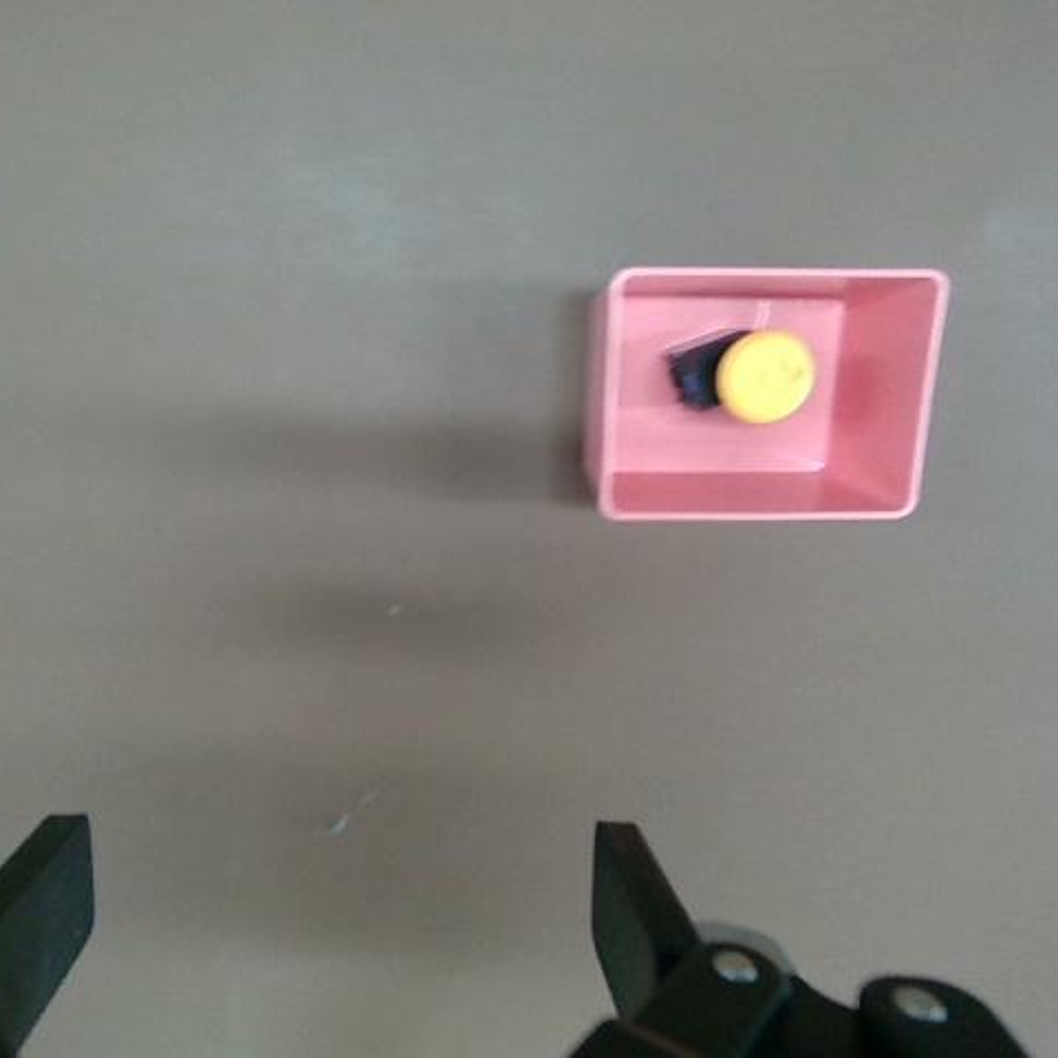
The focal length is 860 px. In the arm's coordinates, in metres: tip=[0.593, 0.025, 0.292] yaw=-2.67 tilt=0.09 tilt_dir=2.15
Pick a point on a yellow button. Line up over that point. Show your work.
Yellow button: pixel (765, 369)
Spot straight below the gripper: (374, 527)
Offset right in the image ≈ 0.167 m
Offset up in the image ≈ 0.083 m
Image right, in the arm's axes = (cos(yaw), sin(yaw)) = (cos(-2.67), sin(-2.67)) = (-0.891, -0.454)
Image up, in the arm's axes = (-sin(yaw), cos(yaw)) = (0.454, -0.891)
Move = offset right × image right + offset up × image up = 0.167 × (-0.891, -0.454) + 0.083 × (0.454, -0.891) = (-0.111, -0.150) m
New position = tip + move = (0.593, 0.025) + (-0.111, -0.150) = (0.482, -0.125) m
Distance to move = √((-0.111)² + (-0.150)²) = 0.187 m
Lined up to begin with (within 0.02 m)? 0.187 ≥ 0.02, so no
